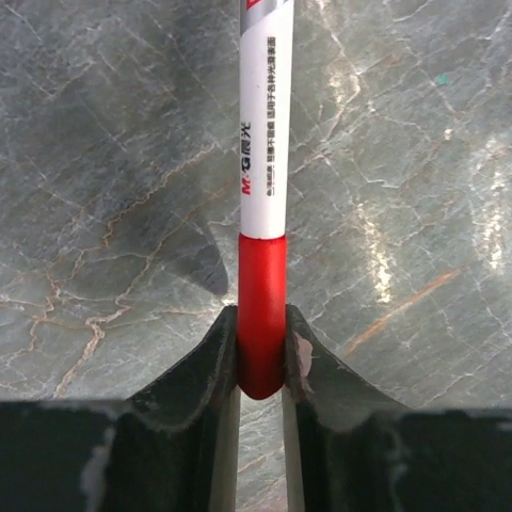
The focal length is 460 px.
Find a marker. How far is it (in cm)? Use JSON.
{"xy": [258, 351], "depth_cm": 11.7}
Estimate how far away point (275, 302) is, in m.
0.115
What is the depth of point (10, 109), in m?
0.101
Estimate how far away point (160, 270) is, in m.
0.139
